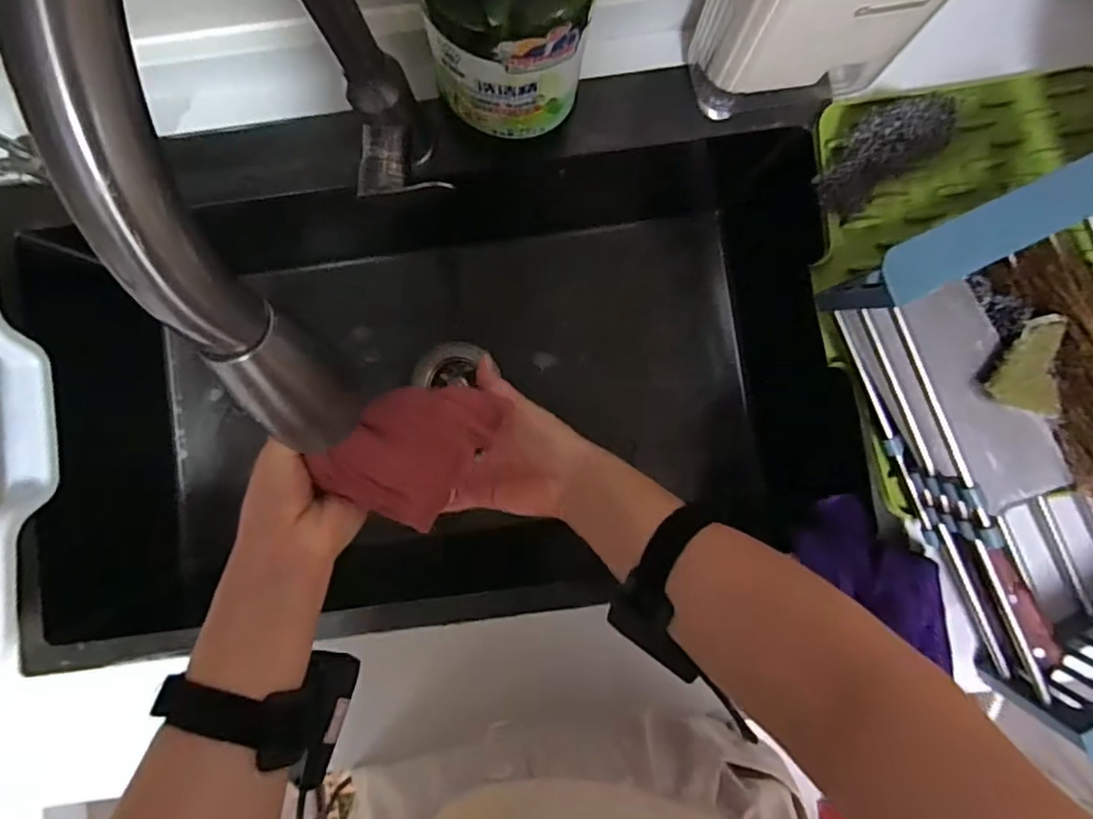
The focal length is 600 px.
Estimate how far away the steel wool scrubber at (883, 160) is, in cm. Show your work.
Opposite edges: (817, 197), (953, 98)
True size ≈ 14.1 cm
Apparent size = √((953 - 817)² + (197 - 98)²) = 168 px
Distance from the camera = focal length · true size / apparent size = 600 · 14.1 / 168 = 50.4 cm
